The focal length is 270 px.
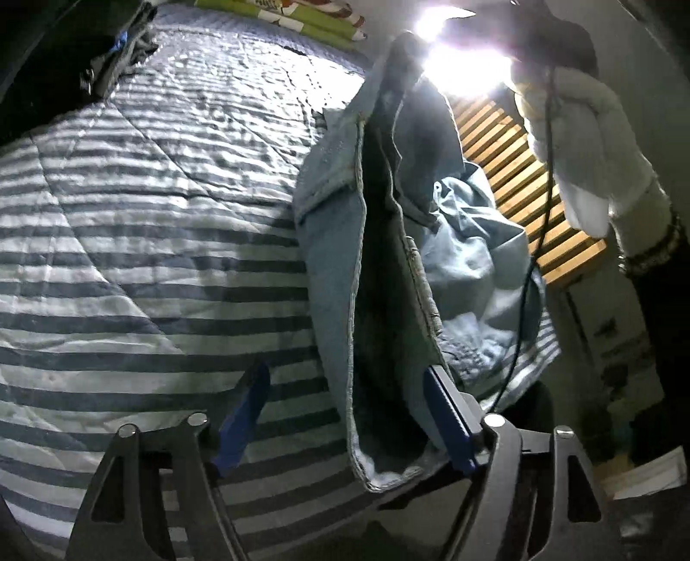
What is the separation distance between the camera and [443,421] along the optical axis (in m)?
0.085

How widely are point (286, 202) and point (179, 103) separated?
23.6 centimetres

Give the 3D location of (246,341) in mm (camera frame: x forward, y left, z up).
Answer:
(166, 64, -34)

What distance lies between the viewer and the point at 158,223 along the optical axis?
0.166 metres

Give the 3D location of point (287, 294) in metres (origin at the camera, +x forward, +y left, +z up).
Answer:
(0.201, 0.042, -0.004)

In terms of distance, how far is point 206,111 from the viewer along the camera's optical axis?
0.265 m

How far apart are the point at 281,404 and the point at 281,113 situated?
404mm

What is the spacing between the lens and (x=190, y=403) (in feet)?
0.415

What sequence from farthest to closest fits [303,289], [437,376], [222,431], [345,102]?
[345,102]
[303,289]
[437,376]
[222,431]

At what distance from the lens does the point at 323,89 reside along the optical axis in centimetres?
49.6

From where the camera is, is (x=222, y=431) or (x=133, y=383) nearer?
(x=222, y=431)

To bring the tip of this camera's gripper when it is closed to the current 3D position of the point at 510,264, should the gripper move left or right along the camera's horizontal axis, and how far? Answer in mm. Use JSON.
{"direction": "right", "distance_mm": 244}

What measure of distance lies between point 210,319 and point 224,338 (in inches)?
0.63

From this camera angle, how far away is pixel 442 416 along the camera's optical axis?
87mm

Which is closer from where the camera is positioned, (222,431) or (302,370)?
(222,431)

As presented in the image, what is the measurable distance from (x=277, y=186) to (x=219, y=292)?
0.145m

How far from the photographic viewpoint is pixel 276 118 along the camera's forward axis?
1.097ft

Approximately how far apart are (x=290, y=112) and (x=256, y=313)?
357 millimetres

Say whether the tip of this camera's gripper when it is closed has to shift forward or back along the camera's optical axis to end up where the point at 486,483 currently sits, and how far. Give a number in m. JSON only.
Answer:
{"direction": "back", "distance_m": 0.085}

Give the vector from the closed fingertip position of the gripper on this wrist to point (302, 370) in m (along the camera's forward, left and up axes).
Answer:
(0.050, 0.028, -0.022)

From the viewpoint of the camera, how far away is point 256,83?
365mm

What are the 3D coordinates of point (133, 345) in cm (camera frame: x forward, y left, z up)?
(12.0, 12.5, -3.3)

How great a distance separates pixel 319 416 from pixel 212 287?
11.7 cm

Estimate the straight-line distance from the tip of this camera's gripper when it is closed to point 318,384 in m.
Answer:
0.063

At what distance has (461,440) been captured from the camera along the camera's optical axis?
0.230ft

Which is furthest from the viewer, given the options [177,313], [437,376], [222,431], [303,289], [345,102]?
[345,102]
